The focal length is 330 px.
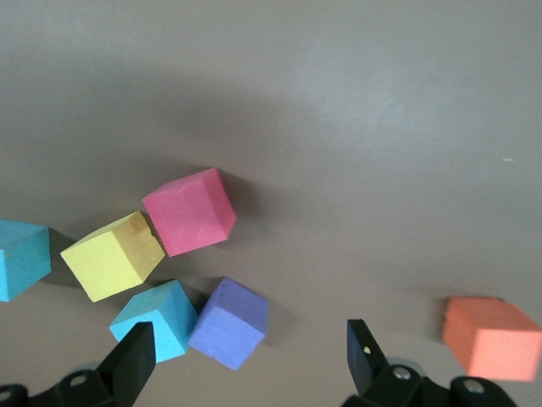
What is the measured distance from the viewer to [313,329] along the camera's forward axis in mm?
388

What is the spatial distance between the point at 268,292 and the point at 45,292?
0.890ft

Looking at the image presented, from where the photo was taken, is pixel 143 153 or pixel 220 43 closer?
pixel 220 43

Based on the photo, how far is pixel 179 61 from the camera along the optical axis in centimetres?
30.6

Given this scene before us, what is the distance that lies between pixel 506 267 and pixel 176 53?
0.406m

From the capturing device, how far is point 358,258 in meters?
0.358

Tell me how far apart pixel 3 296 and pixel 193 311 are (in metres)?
0.188

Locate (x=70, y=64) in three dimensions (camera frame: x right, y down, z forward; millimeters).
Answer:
(-195, -135, 312)

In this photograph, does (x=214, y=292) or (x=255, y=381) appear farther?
(x=255, y=381)

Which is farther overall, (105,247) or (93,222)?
(93,222)

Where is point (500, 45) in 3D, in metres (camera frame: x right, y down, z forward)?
(0.202, -0.142, 0.289)

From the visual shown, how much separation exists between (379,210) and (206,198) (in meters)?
0.178

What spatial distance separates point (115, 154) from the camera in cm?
33.7

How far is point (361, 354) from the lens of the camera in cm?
12.3

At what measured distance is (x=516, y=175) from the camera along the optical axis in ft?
1.059

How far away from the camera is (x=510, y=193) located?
0.328m

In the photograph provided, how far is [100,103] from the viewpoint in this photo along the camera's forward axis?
1.055 ft

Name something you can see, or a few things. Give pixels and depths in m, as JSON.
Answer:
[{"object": "purple block", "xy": [229, 322], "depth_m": 0.326}, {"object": "orange block", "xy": [491, 337], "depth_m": 0.313}]
